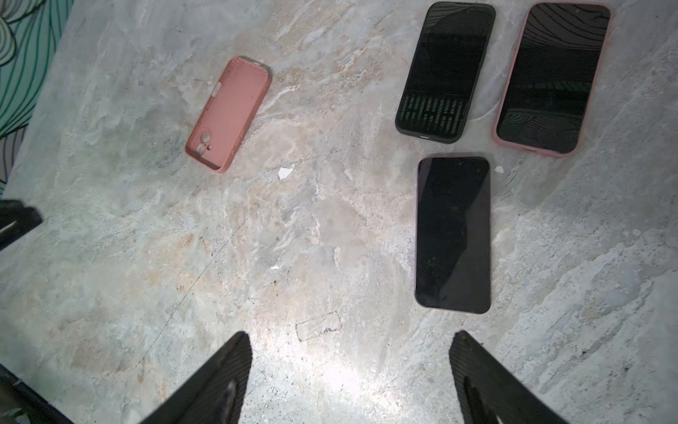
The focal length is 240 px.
Q: Before grasping, the arm should get the black phone into the image centre. Should the camera yaw right or left? Answer in JSON.
A: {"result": "right"}
Q: Say someone nudges the pink case seen at column 230, row 113 straight toward the middle of the picture. Would it slide right or left? Answer in JSON.
A: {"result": "right"}
